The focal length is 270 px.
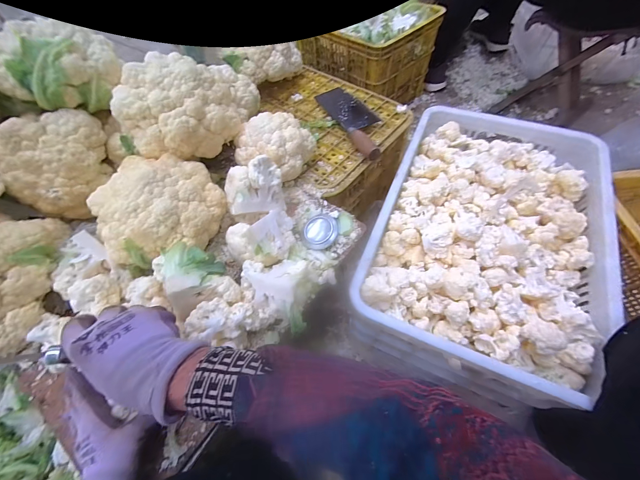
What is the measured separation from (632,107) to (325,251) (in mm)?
1412

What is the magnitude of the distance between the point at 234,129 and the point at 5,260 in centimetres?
36.9

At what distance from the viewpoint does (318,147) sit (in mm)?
606

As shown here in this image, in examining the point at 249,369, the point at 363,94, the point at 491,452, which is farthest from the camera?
the point at 363,94

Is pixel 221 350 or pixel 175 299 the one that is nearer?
pixel 221 350

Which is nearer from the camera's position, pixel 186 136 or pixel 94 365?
pixel 94 365

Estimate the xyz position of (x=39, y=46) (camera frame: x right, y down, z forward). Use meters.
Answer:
(-0.399, -0.275, 0.385)

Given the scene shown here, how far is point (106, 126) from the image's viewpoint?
482 millimetres

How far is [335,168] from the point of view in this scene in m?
0.56

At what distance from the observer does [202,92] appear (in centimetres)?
42.4

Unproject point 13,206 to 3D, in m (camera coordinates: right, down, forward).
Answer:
(-0.535, -0.059, 0.474)

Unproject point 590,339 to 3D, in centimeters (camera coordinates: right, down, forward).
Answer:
(36.3, 13.3, 36.5)

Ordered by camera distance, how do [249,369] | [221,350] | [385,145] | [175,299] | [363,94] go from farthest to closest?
[363,94]
[385,145]
[175,299]
[221,350]
[249,369]

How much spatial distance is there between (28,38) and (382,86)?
2.890 ft

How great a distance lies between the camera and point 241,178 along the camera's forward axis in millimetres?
411

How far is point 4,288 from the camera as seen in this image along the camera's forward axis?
14.19 inches

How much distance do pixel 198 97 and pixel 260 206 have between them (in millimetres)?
191

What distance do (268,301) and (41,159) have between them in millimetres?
413

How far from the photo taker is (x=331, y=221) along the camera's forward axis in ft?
1.49

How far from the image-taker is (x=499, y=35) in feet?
4.37

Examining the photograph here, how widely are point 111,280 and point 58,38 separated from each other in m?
0.37

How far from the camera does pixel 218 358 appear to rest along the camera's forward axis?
0.783ft
